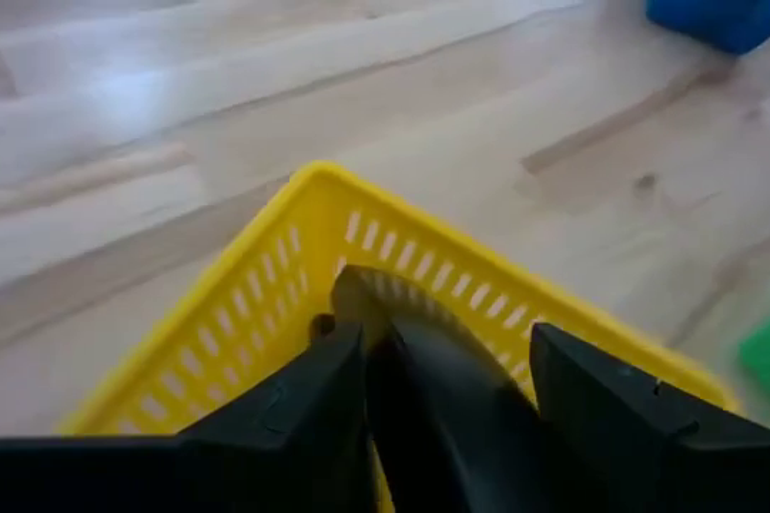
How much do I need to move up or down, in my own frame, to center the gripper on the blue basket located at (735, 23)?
11.1cm up
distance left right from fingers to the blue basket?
25.9cm to the right
